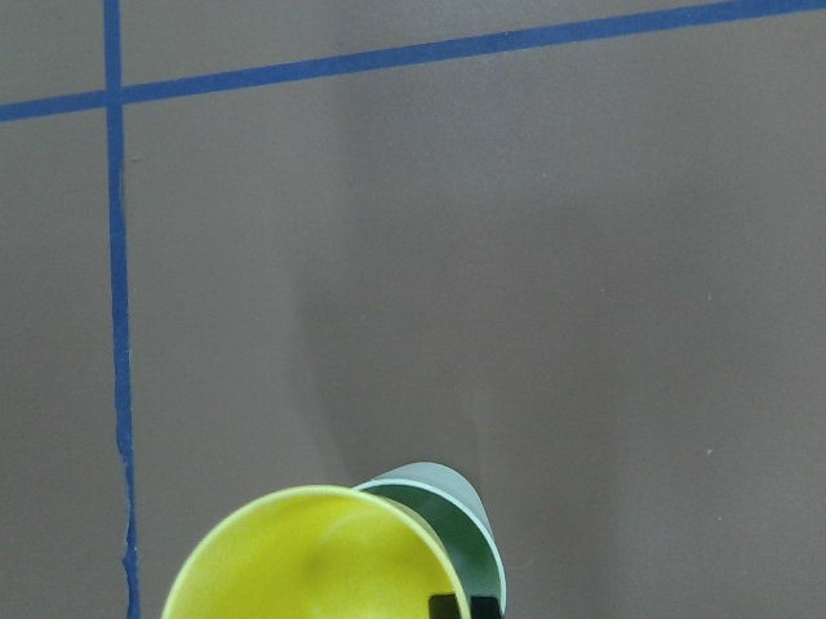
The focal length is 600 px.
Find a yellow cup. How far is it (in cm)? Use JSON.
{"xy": [307, 551], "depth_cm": 21.2}
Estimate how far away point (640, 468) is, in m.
0.294
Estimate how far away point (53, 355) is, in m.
0.337
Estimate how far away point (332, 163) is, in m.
0.321
